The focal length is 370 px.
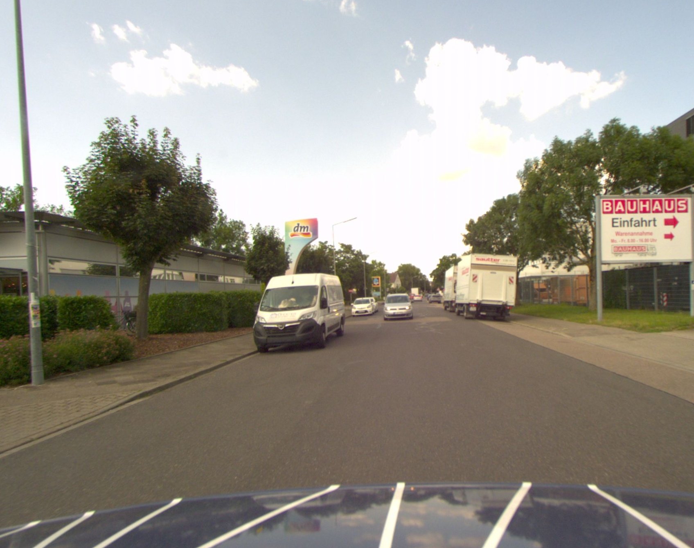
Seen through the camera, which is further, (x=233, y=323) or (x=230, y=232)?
(x=230, y=232)

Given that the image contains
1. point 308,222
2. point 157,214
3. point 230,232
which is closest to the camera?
point 157,214

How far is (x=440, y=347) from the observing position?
11.0 meters

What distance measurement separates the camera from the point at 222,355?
38.8ft

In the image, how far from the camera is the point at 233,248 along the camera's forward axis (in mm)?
56864

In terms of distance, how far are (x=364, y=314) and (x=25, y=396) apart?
75.0 ft

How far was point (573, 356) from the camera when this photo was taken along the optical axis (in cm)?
857

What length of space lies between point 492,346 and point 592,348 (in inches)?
120

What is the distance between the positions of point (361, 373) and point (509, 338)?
7.23 meters

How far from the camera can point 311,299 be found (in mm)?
13185

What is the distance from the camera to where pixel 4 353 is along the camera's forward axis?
26.4ft

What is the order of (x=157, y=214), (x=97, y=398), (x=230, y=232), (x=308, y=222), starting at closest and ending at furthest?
(x=97, y=398) → (x=157, y=214) → (x=308, y=222) → (x=230, y=232)

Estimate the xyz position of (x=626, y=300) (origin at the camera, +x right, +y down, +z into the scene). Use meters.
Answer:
(16.93, 1.58, 20.12)

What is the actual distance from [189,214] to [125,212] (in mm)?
1746

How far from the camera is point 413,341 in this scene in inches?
494

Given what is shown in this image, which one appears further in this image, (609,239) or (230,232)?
(230,232)

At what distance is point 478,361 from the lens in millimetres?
8422

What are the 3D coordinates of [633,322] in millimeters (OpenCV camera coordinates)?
(11881, 2002, 13718)

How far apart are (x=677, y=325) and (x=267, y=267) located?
71.4ft

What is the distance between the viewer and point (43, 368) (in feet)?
27.5

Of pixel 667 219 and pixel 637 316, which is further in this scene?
pixel 637 316

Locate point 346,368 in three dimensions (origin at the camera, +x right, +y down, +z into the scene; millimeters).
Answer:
(50, 2227, 8706)

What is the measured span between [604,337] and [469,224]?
2357 centimetres
